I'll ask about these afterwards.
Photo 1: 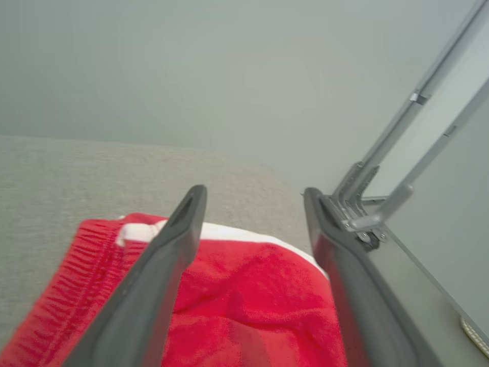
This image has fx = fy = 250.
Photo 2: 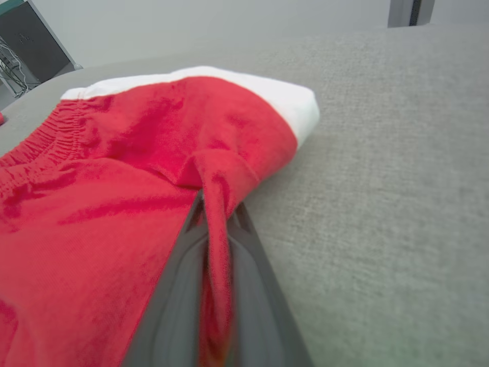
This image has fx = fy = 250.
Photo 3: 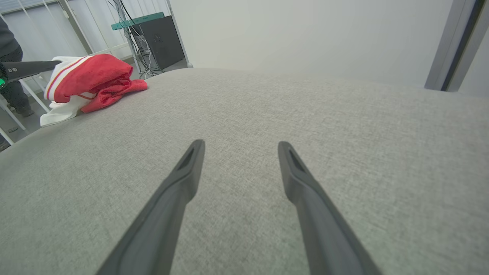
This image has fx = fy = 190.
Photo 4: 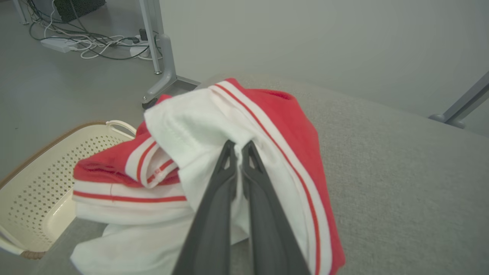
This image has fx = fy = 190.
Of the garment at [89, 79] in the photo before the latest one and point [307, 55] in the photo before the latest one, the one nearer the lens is the garment at [89, 79] in the photo before the latest one.
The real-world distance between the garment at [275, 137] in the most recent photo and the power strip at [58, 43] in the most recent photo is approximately 58.3 in.
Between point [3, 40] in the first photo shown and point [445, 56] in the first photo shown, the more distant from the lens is point [445, 56] in the first photo shown.
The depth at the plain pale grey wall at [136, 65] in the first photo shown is 17.3 in.
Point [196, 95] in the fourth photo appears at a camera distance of 5.2 in.
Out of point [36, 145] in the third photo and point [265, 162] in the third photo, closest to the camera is point [265, 162] in the third photo.
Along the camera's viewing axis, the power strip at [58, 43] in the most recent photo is 39.4 in out.
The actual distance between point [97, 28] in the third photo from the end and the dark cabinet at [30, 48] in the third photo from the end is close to 46.6 in.
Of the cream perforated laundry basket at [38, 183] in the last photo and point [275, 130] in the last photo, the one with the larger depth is the cream perforated laundry basket at [38, 183] in the last photo.
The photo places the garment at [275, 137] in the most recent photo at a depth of 4.5 in.
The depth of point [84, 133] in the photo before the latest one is 10.0 in.
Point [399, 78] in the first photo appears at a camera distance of 23.2 in.
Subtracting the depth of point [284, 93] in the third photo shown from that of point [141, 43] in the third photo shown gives 55.0 in.
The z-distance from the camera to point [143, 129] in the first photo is 20.3 in.
